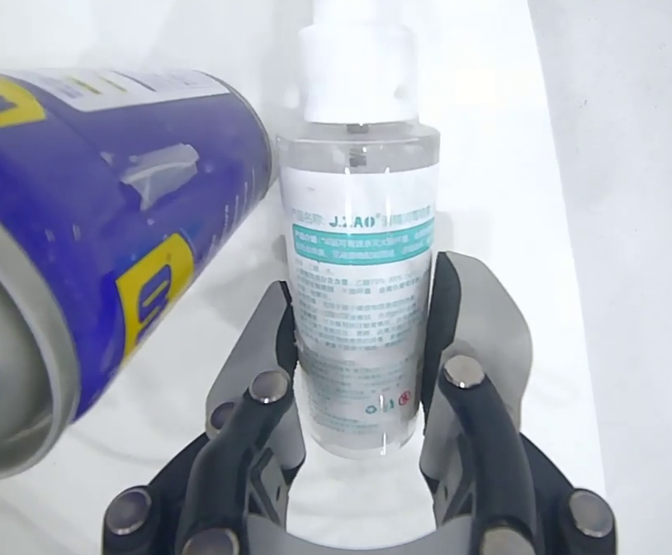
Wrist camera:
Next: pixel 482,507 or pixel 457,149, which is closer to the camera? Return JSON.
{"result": "pixel 482,507"}

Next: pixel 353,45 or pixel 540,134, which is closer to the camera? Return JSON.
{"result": "pixel 353,45"}

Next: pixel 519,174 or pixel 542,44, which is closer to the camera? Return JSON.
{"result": "pixel 519,174"}

